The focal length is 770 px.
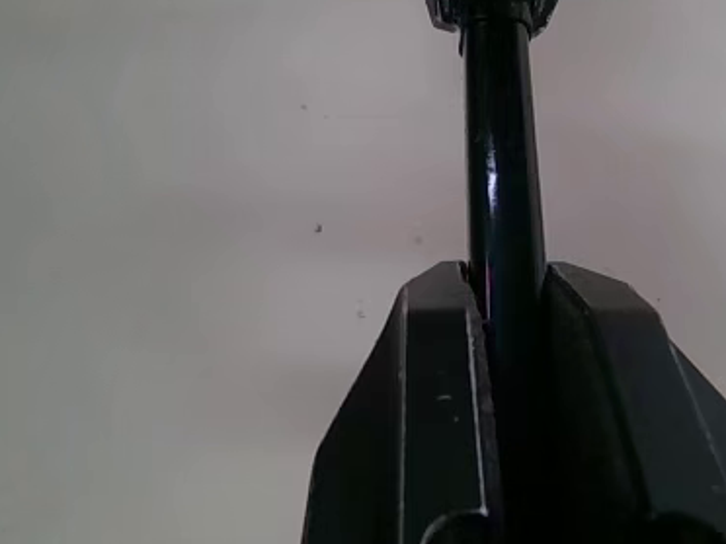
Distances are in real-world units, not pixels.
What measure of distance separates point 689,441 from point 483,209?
41mm

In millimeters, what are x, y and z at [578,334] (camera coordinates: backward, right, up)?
(-73, 21, -6)

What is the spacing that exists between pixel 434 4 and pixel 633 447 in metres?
0.07

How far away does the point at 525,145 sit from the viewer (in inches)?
3.78

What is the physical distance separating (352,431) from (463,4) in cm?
6.3

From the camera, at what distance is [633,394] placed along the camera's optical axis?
6.3 centimetres

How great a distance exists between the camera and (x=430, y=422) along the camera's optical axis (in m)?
0.06

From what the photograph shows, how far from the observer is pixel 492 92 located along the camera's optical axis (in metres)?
0.10

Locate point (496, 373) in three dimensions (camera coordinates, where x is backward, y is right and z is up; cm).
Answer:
(-8.3, 1.4, -1.1)

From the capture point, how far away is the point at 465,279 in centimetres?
9.1

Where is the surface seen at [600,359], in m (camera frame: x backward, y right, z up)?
(-0.067, 0.021, -0.008)

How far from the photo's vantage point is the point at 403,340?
0.239 ft

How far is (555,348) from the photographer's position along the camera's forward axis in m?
0.08

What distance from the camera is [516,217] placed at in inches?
3.62

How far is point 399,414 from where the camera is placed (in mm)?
65
